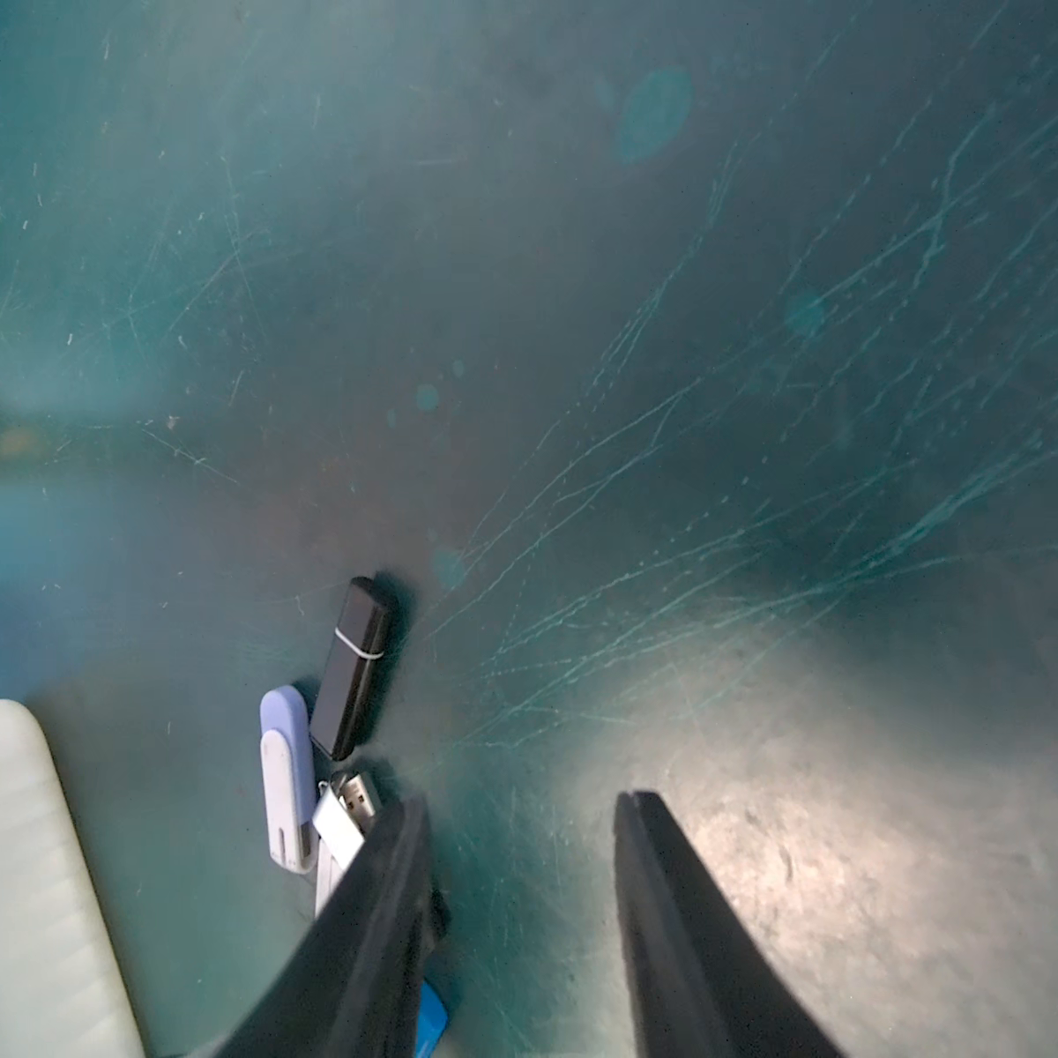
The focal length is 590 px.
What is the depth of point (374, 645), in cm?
18.3
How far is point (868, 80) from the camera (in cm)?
11.3
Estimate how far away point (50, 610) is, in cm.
32.1
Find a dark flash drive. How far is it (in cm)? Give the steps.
Pixel: (363, 626)
Opposite edges: (325, 752), (376, 585)
Apparent size = √((376 − 325)² + (752 − 585)²) = 175 px
Real size ≈ 5.7 cm
Depth = focal length × real size ÷ apparent size = 590 × 5.7 ÷ 175 = 19.2 cm
